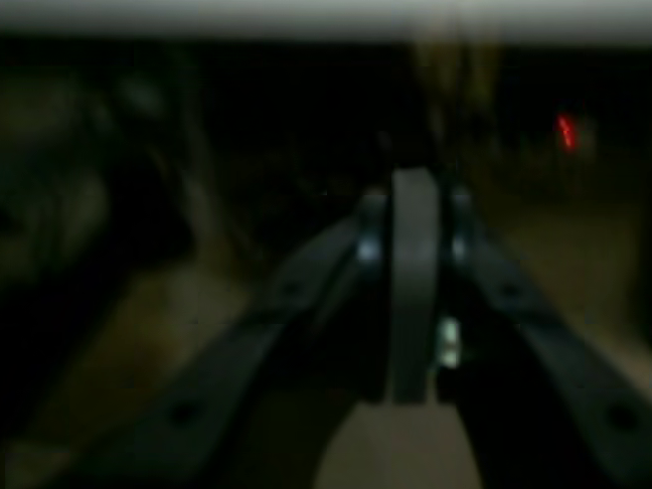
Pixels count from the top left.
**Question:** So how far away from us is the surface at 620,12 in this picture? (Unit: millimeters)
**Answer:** 117 millimeters.

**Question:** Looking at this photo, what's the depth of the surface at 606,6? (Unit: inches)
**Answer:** 4.6 inches.

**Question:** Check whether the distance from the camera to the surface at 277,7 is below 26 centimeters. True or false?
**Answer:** True.

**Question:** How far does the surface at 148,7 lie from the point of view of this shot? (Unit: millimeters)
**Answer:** 174 millimeters.

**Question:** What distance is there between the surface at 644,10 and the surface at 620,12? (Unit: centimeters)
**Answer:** 0.5 centimeters.

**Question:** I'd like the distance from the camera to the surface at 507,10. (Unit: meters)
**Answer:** 0.129 meters.

